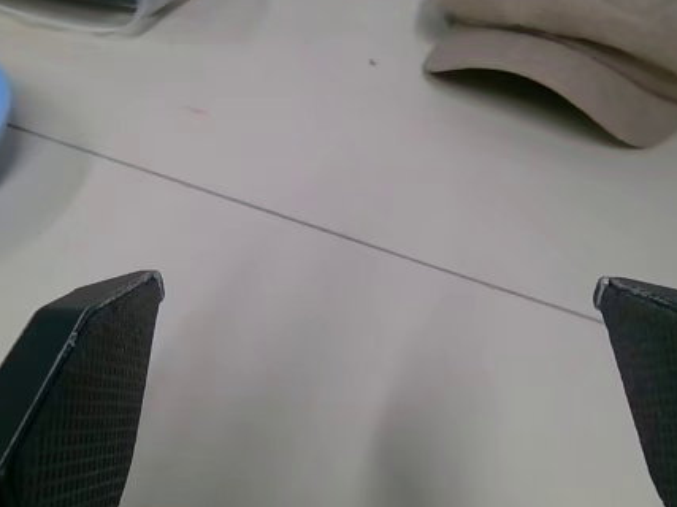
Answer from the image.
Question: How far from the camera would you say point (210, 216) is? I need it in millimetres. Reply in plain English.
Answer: Roughly 271 mm.

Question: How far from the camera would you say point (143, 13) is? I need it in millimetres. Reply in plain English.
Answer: Roughly 390 mm.

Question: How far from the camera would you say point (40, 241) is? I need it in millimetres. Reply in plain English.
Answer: Roughly 232 mm.

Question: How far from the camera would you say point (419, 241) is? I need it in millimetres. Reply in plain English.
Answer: Roughly 287 mm.

